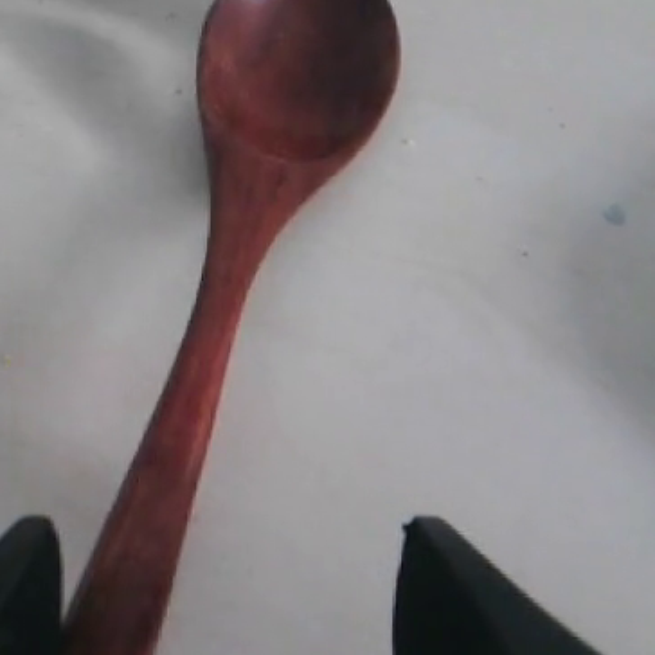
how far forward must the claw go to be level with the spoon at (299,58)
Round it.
Roughly 9 centimetres.
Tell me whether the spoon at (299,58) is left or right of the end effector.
Right.
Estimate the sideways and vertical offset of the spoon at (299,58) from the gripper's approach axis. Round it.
Right by 1 centimetre, up by 6 centimetres.
